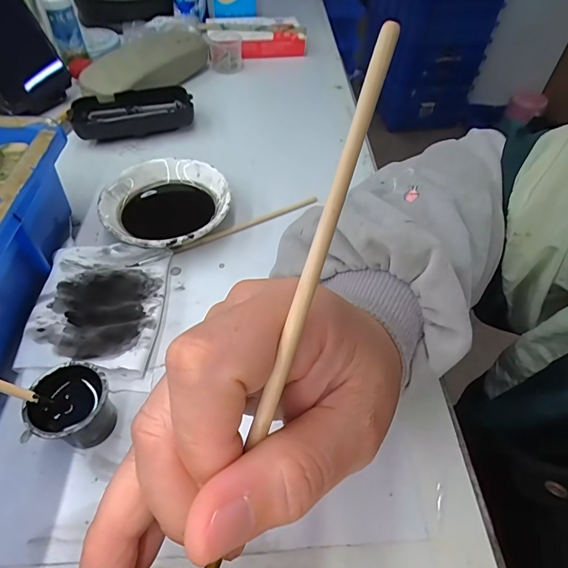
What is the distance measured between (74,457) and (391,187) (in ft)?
0.765

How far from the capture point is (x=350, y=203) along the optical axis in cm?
22.7

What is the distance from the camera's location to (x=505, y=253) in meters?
0.257

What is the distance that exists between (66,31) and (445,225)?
0.461 metres

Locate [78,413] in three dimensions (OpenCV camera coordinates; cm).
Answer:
(-10.2, 6.4, 19.8)

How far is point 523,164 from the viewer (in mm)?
254

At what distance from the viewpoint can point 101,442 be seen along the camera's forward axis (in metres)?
0.212

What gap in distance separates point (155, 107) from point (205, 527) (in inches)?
16.13

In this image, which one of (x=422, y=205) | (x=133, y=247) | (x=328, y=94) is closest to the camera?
(x=422, y=205)

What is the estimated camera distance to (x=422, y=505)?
0.198 meters

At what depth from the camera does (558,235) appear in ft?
0.755

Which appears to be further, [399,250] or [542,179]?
[542,179]

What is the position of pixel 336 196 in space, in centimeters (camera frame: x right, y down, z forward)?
(1.2, -2.1, 9.4)

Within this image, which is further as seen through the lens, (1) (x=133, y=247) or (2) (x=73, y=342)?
(1) (x=133, y=247)

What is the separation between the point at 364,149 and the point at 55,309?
291 mm

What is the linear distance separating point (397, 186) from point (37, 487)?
257mm

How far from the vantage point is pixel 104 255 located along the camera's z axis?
27.7cm

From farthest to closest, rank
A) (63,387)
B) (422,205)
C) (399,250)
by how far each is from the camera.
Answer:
(422,205)
(63,387)
(399,250)

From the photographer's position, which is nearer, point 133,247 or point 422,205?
point 422,205

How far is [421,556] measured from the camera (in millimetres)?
185

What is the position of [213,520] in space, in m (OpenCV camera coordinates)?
(-0.014, 0.049, 0.082)

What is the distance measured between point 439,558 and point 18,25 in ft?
1.730

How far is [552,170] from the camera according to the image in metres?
0.236
